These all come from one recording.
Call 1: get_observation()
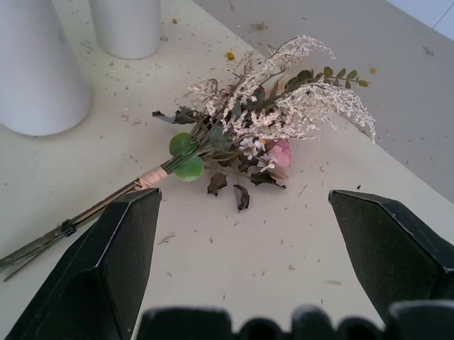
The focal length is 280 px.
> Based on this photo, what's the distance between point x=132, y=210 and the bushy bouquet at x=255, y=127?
0.180 meters.
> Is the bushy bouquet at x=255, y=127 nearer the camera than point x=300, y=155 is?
Yes.
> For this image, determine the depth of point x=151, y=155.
0.280 meters.
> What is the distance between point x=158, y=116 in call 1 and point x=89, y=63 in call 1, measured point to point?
0.132 meters.
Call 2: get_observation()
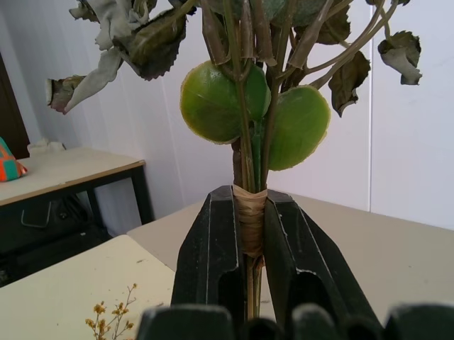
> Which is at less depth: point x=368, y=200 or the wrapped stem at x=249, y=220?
The wrapped stem at x=249, y=220.
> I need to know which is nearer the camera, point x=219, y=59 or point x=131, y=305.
Point x=219, y=59.
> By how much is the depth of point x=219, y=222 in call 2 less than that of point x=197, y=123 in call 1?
0.180 meters.
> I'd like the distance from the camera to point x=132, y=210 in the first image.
0.077 meters.
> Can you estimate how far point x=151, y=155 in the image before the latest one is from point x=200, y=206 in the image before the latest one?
0.073 meters.
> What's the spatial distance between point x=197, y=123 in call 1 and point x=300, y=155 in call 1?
0.136 meters.
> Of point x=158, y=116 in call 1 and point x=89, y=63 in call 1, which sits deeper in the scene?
Point x=89, y=63 in call 1.
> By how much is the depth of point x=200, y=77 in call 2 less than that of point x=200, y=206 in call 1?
0.181 meters.
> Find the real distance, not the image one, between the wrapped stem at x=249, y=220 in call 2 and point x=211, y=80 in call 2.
0.044 meters.
